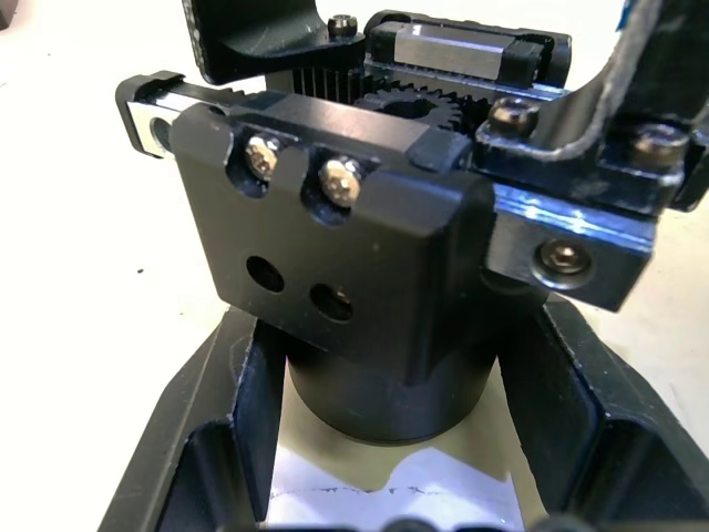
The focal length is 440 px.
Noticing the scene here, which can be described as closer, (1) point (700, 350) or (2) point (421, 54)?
(2) point (421, 54)

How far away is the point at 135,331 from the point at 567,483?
0.320ft

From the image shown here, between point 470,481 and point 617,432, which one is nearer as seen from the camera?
point 617,432

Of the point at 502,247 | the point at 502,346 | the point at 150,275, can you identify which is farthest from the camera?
the point at 150,275

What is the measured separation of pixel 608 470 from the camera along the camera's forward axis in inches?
2.37

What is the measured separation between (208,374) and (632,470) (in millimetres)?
61

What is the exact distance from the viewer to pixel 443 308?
0.05 meters

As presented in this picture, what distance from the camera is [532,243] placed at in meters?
0.05

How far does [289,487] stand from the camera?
8.5 cm

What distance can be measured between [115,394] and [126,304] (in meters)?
0.03

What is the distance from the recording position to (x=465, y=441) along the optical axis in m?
0.09

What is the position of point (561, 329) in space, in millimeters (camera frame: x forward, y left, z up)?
(68, -33, -10)

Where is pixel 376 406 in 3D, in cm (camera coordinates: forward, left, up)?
(7.7, -0.4, -2.5)

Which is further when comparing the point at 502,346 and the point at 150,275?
the point at 150,275

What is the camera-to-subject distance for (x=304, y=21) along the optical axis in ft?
0.24

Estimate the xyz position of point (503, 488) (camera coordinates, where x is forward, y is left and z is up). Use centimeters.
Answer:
(8.4, -2.9, -4.3)

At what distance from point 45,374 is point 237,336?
0.206ft

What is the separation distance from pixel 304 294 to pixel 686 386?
94mm

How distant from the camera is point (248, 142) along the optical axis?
0.05 metres

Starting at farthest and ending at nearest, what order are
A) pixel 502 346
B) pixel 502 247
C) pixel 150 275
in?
1. pixel 150 275
2. pixel 502 346
3. pixel 502 247

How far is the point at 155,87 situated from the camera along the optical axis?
0.07 m

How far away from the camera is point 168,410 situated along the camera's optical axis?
6.0cm

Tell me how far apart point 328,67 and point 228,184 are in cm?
2.9
